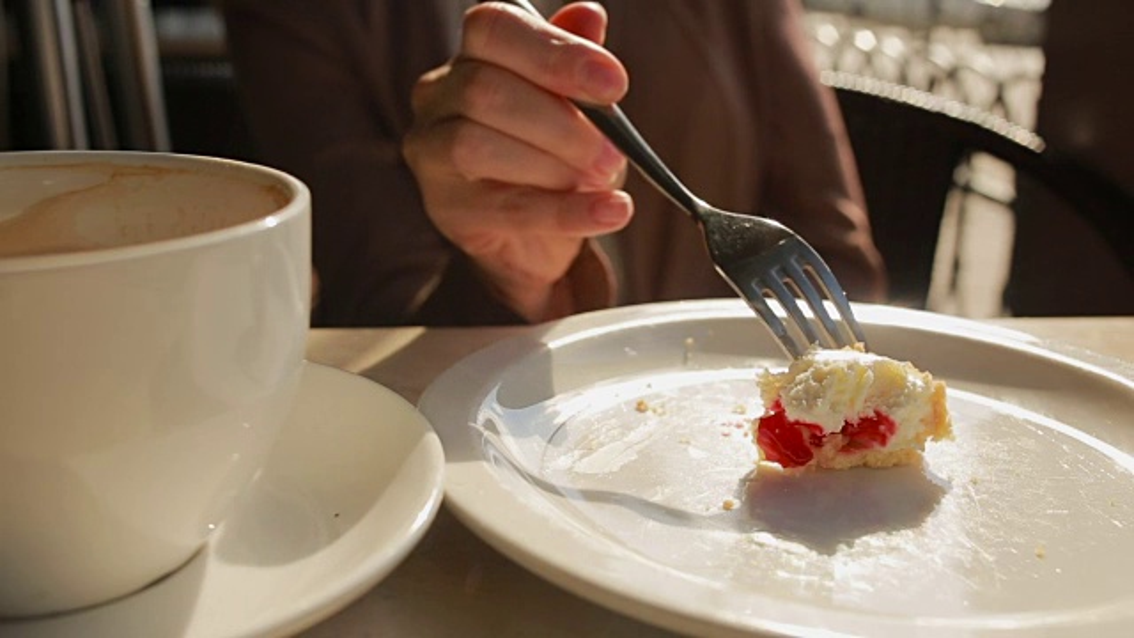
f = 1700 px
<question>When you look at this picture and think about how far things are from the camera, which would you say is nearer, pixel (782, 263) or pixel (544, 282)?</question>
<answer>Pixel (782, 263), I think.</answer>
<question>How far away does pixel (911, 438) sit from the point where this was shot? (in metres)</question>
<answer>Looks like 0.368 meters.</answer>
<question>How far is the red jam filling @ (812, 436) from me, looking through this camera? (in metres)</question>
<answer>Maybe 0.370 meters.</answer>
